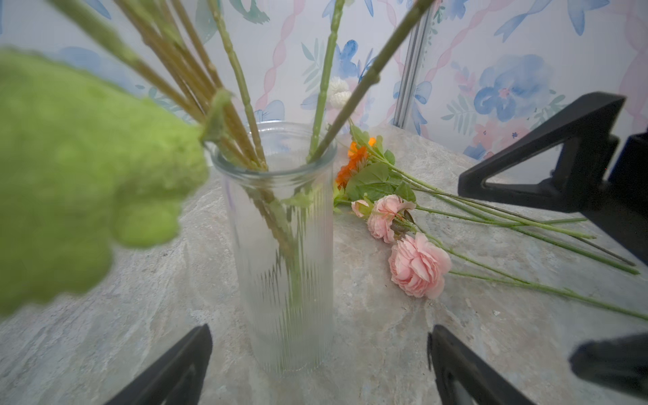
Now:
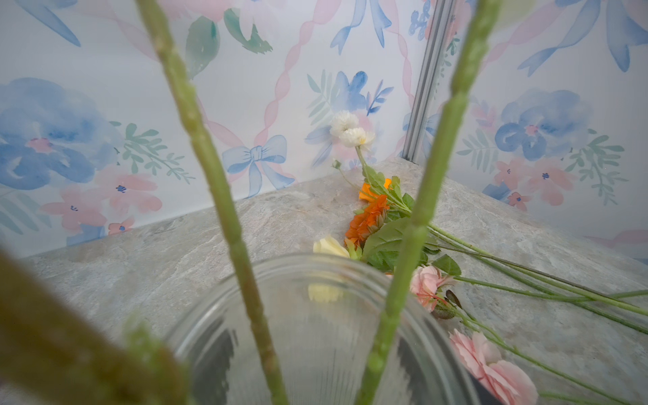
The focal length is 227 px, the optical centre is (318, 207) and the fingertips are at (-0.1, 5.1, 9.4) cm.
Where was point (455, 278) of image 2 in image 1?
[416, 208]
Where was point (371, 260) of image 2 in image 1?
[351, 196]
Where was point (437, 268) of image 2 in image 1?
[398, 196]
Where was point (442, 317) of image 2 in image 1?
[399, 230]
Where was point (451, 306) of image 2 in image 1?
[407, 221]
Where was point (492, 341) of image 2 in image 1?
[434, 244]
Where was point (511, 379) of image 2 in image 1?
[434, 255]
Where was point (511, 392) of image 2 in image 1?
[432, 260]
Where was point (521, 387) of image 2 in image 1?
[440, 259]
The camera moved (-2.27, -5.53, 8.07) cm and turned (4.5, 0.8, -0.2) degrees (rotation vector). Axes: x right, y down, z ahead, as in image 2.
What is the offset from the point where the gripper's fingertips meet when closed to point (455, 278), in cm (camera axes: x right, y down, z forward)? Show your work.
Same point in image 1: (416, 208)
Lens distortion: small, but non-square pixels can throw off triangulation
Estimated depth ≈ 25.9 cm
Right of the camera ≈ 15.6 cm
Down from the camera ≈ 7.6 cm
Offset = (right, down, depth) − fingertips = (15.6, 7.6, 25.9) − (-0.1, 5.1, 9.4) = (15.7, 2.5, 16.5) cm
Between the fingers? no
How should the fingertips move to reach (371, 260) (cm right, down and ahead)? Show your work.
Same point in image 1: (351, 196)
Lens distortion: small, but non-square pixels can throw off triangulation
Estimated depth ≈ 30.5 cm
Right of the camera ≈ 7.1 cm
Down from the camera ≈ 6.7 cm
Offset = (right, down, depth) − fingertips = (7.1, 6.7, 30.5) − (-0.1, 5.1, 9.4) = (7.2, 1.6, 21.1) cm
Between the fingers? no
